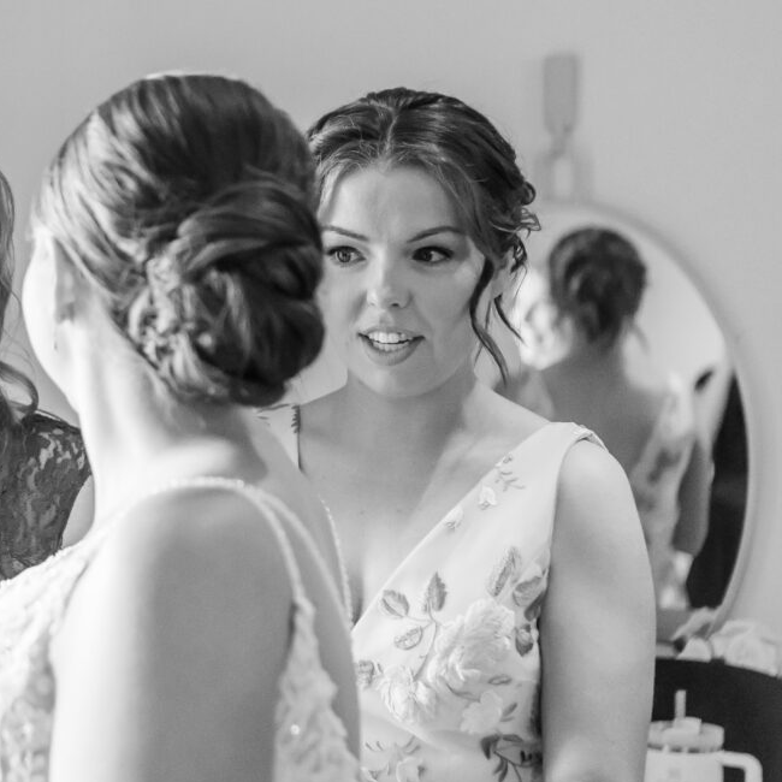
> Seen from the camera, which is farther off, the round wall mirror or the floral embroidered dress located at (463, 634)? Use a full sentence.
Between the round wall mirror and the floral embroidered dress located at (463, 634), the more distant from the lens is the round wall mirror.
> How much distance lies between the round wall mirror located at (616, 402) and the floral embroidered dress located at (463, 634), point to point? Use a full sentence.
The distance of the round wall mirror located at (616, 402) from the floral embroidered dress located at (463, 634) is about 3.7 ft.
